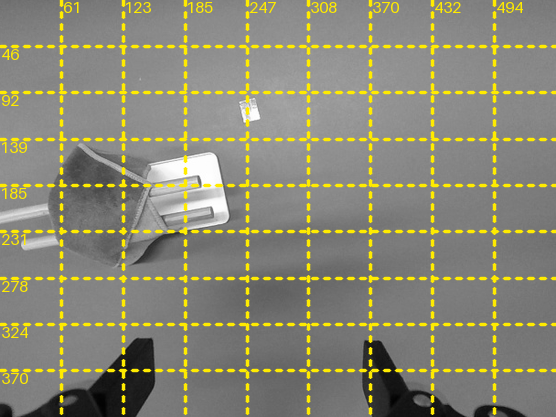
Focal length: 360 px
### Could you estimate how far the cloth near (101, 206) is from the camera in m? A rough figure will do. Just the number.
0.40

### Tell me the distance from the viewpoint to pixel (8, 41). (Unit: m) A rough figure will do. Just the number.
0.51

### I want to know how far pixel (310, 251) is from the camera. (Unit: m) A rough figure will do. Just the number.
0.53

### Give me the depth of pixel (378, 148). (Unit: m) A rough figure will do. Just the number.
0.51

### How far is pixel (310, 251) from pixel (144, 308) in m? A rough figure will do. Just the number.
0.27

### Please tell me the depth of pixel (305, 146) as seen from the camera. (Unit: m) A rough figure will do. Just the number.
0.52

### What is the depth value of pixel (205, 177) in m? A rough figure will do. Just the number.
0.52

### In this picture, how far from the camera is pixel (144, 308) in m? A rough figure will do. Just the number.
0.55

